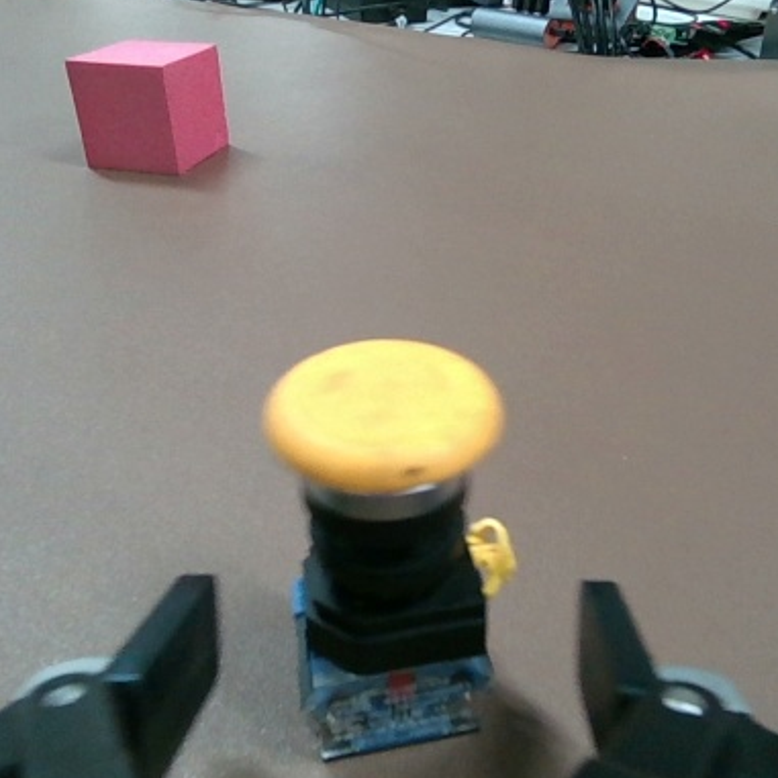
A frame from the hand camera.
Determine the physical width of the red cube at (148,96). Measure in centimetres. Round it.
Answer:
8 cm or so.
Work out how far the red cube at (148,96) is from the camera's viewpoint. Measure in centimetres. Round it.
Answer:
Roughly 41 cm.
